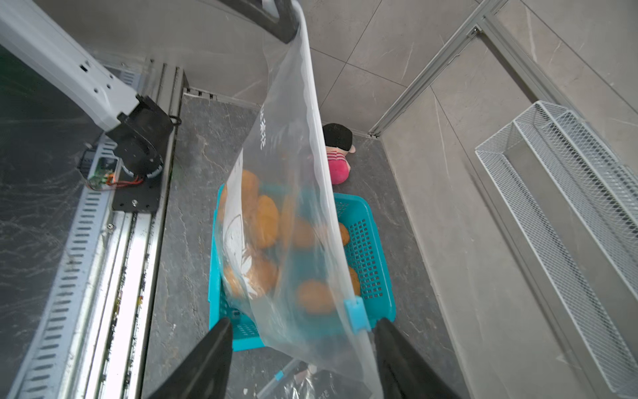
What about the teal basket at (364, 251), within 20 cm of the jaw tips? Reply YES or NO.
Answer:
NO
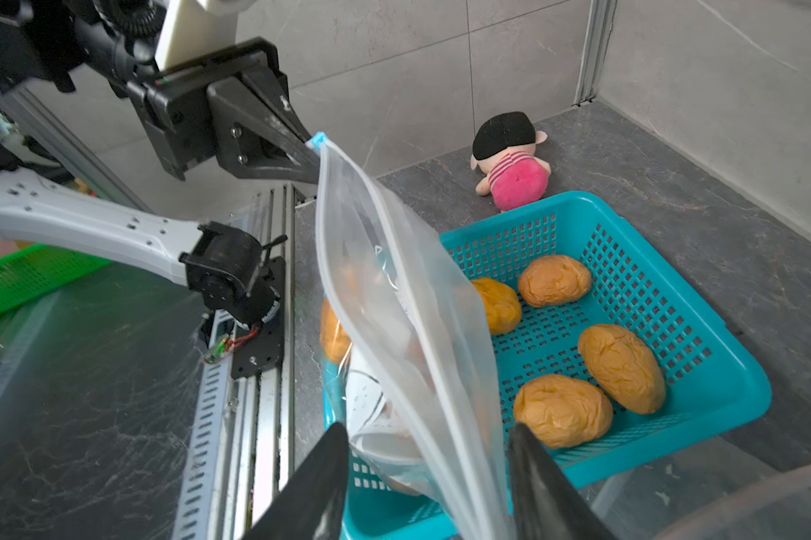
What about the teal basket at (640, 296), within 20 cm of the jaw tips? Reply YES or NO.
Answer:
NO
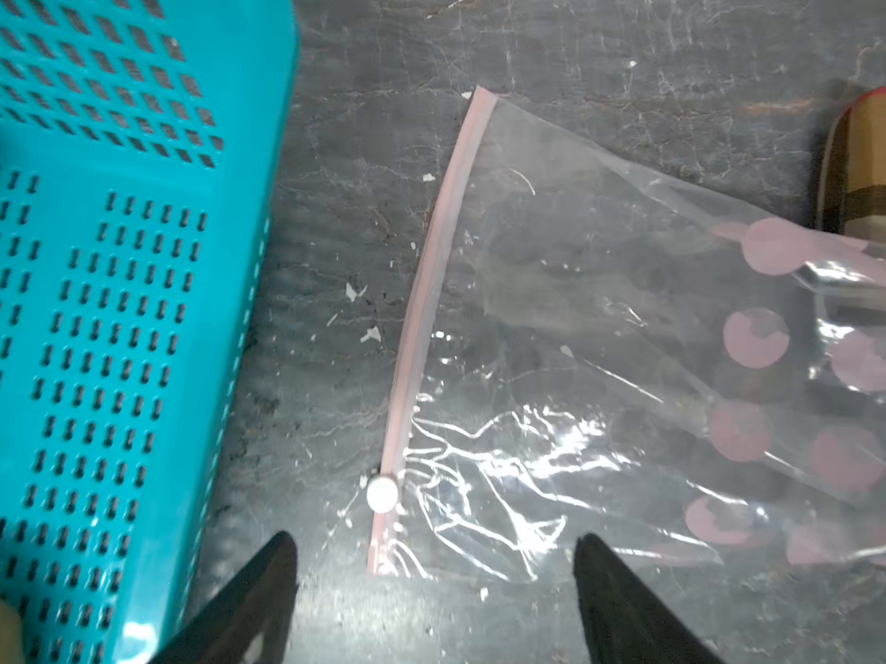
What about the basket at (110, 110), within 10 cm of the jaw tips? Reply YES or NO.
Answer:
NO
